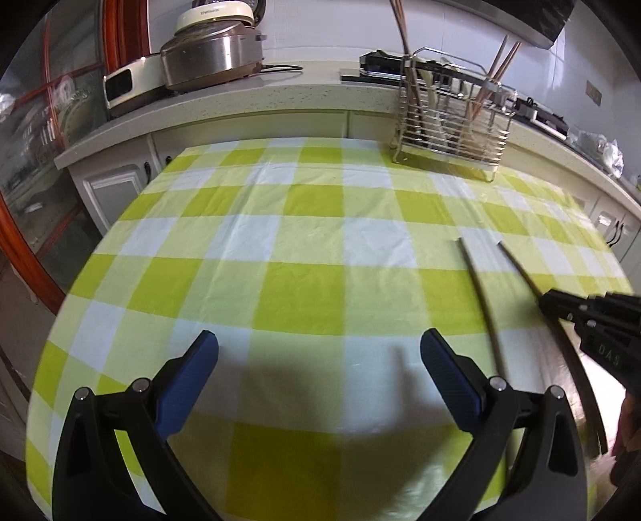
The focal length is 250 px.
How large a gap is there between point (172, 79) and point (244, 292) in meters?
0.63

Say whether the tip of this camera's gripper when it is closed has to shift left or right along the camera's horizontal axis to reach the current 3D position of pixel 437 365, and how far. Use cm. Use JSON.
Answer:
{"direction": "right", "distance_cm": 5.2}

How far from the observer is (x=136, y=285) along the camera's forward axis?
16.8cm

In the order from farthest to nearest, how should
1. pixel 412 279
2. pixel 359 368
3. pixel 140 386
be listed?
pixel 412 279 → pixel 359 368 → pixel 140 386

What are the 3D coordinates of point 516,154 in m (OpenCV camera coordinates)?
(0.373, -0.206, 0.322)

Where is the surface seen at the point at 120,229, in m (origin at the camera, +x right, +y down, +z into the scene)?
(-0.237, -0.041, 0.222)

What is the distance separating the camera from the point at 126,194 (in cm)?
45.7

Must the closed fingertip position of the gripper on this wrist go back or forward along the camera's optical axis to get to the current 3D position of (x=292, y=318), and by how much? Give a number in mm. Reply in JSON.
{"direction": "forward", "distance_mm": 22}

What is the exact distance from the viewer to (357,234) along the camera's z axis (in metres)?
0.21

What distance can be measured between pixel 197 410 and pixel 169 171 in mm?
346

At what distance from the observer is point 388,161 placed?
0.31 meters

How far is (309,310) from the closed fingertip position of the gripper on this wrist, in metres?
0.03

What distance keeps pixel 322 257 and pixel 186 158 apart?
321 mm

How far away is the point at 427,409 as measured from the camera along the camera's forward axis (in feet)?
0.36

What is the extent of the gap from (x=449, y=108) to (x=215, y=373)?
0.36 m

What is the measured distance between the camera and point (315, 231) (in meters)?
0.21

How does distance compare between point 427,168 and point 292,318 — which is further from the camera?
point 427,168

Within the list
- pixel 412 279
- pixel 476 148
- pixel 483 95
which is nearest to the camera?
pixel 412 279

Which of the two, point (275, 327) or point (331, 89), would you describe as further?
point (331, 89)

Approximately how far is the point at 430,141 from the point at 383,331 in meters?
0.26

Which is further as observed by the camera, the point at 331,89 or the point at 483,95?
the point at 331,89

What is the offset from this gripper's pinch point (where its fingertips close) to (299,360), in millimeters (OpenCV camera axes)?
(-11, 20, 3)

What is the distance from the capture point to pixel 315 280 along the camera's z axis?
0.566ft

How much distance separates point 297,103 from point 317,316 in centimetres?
31.3

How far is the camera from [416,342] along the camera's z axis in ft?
0.46

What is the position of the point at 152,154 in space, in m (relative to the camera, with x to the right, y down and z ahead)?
(-0.344, -0.226, 0.389)

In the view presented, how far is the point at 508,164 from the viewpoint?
1.131 ft
